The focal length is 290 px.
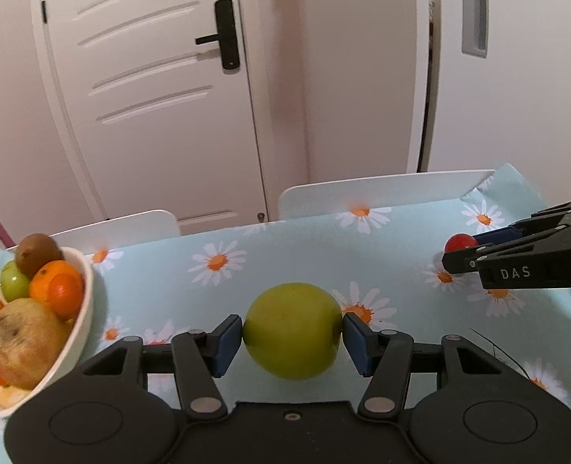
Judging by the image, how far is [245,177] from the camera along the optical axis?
48.04 inches

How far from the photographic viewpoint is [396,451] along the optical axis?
0.04m

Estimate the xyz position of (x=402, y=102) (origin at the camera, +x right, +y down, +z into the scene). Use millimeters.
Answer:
(151, -171, 337)

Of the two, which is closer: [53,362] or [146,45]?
[53,362]

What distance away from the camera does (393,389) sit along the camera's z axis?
6.3cm

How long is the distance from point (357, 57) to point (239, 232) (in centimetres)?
38.7

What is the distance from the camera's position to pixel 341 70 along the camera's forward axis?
0.55 m

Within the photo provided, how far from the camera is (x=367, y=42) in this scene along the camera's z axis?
0.39 m

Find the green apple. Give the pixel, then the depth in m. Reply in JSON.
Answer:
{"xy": [293, 329], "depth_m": 0.129}

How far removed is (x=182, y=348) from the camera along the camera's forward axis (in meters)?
0.09

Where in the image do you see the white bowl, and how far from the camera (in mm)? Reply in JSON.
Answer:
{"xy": [87, 303], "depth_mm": 190}

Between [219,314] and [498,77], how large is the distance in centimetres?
45.1

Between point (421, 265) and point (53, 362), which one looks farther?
point (421, 265)

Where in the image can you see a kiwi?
(38,252)

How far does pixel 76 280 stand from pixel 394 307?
10.07 inches

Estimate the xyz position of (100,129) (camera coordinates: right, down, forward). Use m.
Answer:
(-0.750, -0.428, 0.973)

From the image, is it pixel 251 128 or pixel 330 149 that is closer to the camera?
pixel 330 149

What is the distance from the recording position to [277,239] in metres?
0.28

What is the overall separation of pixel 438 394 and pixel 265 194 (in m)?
1.25

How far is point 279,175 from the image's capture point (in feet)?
4.05

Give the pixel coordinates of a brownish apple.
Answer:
(24,343)
